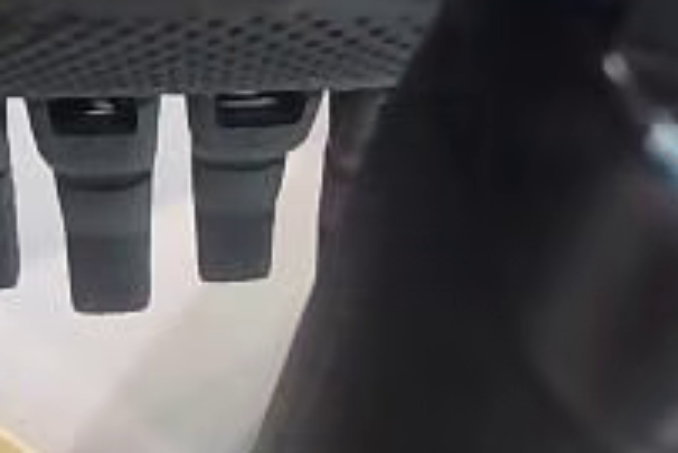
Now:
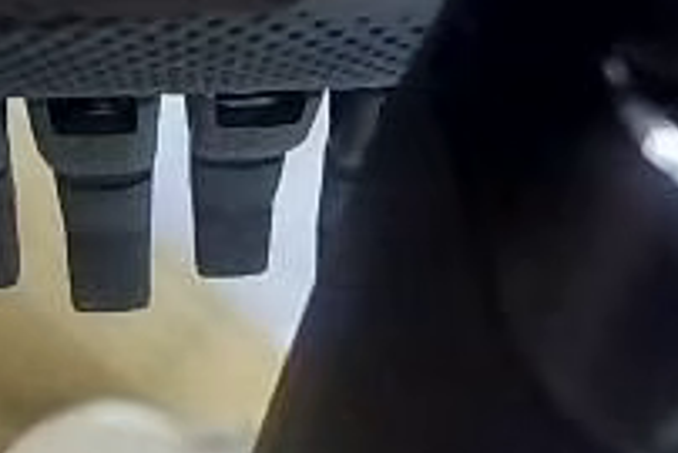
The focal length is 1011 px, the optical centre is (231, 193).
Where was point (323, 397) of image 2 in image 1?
on the gripper
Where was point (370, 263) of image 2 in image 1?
on the gripper
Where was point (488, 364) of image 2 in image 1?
on the gripper
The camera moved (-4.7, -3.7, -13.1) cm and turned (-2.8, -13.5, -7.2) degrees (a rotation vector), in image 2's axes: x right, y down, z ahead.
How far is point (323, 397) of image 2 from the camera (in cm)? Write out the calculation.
In image 1: it moves with the camera, so can't triangulate
Depth by eye ≈ 7.5 cm
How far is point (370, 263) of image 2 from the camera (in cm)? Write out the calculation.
In image 1: it moves with the camera, so can't triangulate
Depth by eye ≈ 7.1 cm
